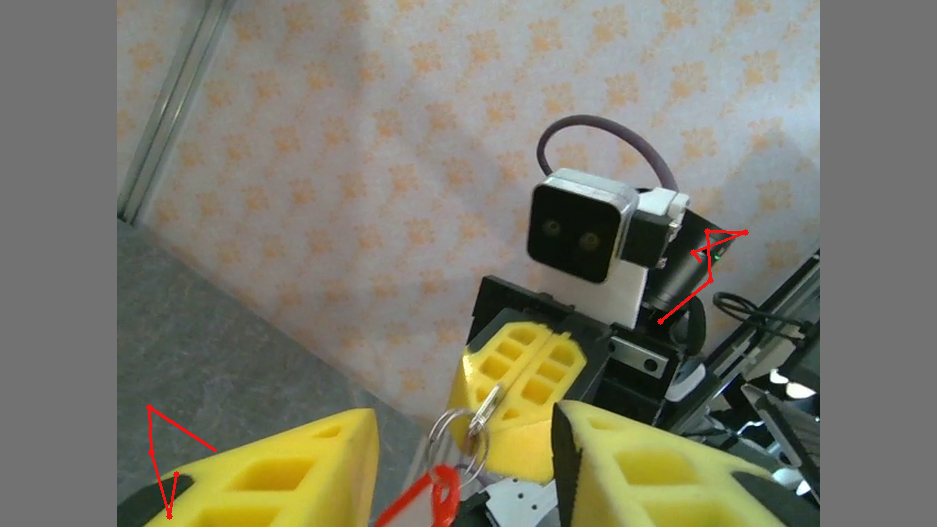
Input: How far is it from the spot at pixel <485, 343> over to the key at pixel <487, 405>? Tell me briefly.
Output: 3.3 cm or so.
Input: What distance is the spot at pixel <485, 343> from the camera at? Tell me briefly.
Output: 18.0 cm.
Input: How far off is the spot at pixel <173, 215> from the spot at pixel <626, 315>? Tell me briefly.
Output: It comes to 88.3 cm.
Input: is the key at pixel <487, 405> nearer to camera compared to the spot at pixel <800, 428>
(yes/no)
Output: yes
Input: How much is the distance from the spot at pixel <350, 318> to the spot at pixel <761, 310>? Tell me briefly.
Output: roughly 69.4 cm
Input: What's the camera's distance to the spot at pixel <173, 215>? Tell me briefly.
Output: Roughly 81.6 cm from the viewpoint.
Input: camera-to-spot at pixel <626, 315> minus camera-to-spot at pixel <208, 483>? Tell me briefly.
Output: by 14.7 cm
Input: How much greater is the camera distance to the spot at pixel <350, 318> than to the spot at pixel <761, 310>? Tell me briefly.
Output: The spot at pixel <350, 318> is 13.8 cm farther back.
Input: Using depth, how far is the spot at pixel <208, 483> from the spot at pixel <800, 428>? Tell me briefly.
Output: Around 80.5 cm, point to point.
